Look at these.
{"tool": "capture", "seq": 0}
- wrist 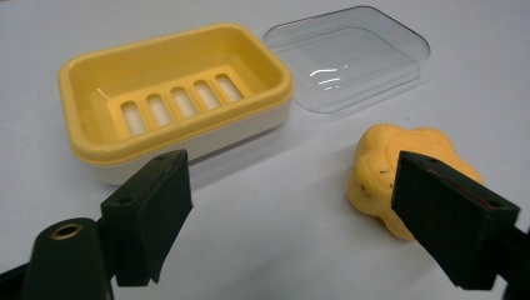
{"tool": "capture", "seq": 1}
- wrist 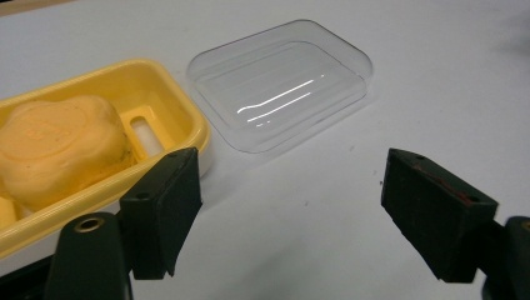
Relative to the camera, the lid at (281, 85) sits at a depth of 22 cm.
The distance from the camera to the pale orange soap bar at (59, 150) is 12 cm.
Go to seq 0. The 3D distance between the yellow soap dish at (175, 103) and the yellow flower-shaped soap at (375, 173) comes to 14 cm.
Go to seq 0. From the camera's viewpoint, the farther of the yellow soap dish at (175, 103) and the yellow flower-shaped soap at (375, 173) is the yellow soap dish.
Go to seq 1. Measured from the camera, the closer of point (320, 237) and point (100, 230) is point (100, 230).
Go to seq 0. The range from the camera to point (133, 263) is 6 cm.
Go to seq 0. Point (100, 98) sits 18 cm from the camera.
